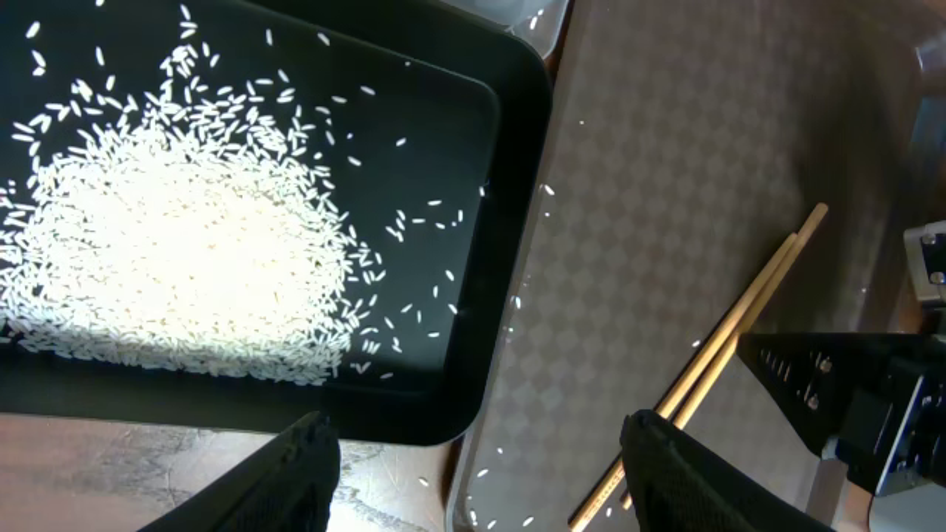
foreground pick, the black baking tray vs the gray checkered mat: the black baking tray
